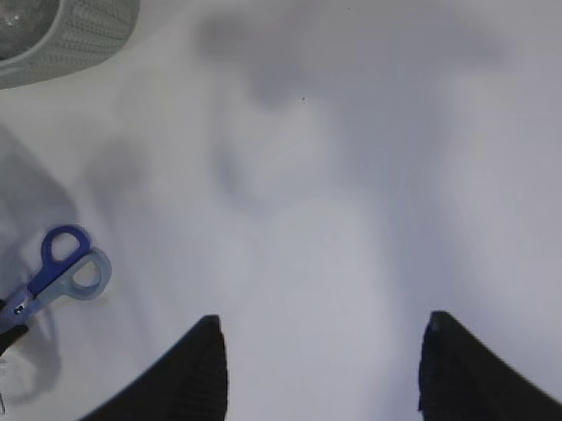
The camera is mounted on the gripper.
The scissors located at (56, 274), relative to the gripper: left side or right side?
Left.
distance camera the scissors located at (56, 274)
32.9 cm.
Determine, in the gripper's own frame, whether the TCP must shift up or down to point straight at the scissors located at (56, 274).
Down.
